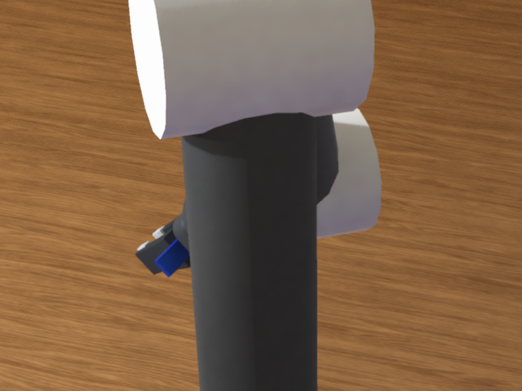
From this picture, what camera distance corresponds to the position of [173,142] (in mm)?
2282

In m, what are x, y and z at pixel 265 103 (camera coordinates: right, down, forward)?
(0.002, -0.037, 0.397)

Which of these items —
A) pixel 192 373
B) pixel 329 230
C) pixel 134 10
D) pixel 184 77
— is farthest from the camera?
pixel 192 373

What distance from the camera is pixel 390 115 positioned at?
2.391 m

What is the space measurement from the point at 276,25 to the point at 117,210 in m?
1.747

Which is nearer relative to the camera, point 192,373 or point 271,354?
point 271,354

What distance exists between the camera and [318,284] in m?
1.948

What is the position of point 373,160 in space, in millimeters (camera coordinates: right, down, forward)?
(65, -20, 579)

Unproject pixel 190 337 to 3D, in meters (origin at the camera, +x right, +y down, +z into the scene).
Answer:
(-0.129, 0.260, 1.834)

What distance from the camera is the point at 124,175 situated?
2.187 metres

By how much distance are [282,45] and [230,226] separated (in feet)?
0.287

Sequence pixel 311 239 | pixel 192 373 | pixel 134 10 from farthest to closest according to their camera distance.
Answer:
pixel 192 373, pixel 311 239, pixel 134 10

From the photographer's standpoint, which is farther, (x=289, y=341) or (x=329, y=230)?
(x=329, y=230)

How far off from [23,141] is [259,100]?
6.406ft

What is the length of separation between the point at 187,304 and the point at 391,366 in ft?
1.308

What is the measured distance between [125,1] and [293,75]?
96.88 inches

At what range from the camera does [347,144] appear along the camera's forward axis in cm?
57.9

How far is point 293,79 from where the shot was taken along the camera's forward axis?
1.281 feet

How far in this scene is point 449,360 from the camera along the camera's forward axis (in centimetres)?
181.0

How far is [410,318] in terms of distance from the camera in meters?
1.887

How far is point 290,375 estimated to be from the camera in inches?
18.55

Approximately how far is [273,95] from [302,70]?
0.015m

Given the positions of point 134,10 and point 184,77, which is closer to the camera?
point 184,77
